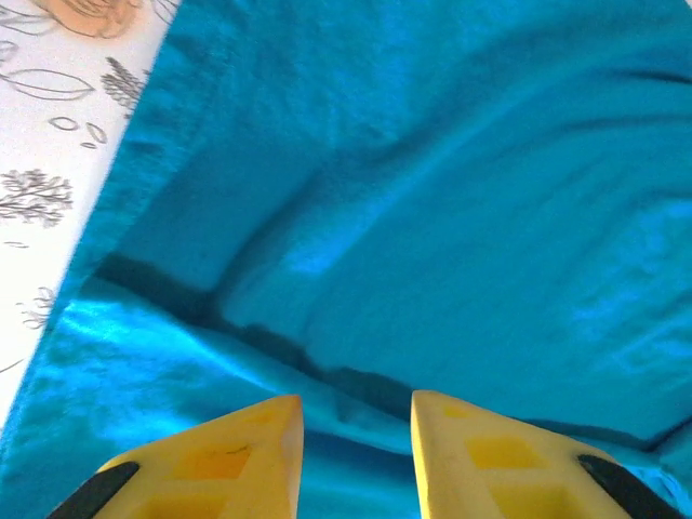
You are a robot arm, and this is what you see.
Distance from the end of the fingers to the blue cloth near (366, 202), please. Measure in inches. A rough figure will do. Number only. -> 4
